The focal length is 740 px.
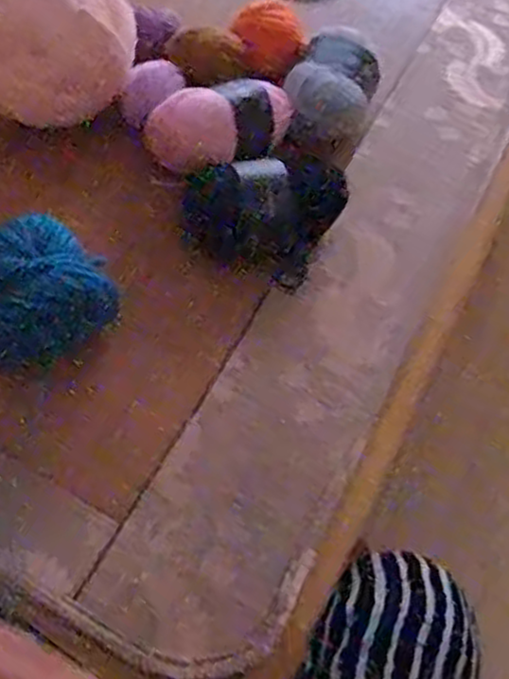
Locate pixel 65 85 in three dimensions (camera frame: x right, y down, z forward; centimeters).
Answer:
(-16.3, -22.4, 61.7)

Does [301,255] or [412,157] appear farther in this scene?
[412,157]

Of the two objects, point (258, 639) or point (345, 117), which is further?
point (345, 117)

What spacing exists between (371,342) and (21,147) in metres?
0.332

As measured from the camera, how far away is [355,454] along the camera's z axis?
54.6 centimetres

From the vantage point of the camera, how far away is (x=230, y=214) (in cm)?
62.1

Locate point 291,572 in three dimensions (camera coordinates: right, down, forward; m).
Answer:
(0.021, 0.145, 0.499)

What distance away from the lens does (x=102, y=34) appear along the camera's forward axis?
2.015 feet

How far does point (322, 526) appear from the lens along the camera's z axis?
0.516m

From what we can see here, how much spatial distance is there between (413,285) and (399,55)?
0.292 meters

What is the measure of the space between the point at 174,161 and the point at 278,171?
89 mm

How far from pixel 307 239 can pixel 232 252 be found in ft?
0.214

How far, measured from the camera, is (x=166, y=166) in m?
0.627

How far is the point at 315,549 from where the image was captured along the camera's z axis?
508mm

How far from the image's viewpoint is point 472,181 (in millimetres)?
710

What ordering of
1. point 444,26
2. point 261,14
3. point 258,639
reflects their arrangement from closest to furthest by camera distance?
point 258,639 → point 261,14 → point 444,26

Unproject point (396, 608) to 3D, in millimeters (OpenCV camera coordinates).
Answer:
(88, 170, 524)

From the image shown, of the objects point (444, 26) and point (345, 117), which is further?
point (444, 26)

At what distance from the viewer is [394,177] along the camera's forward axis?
2.278ft

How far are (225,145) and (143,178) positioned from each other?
0.076m

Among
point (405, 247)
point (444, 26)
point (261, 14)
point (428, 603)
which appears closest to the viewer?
point (428, 603)

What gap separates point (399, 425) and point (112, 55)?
39.3cm

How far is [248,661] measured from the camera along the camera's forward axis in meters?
0.474
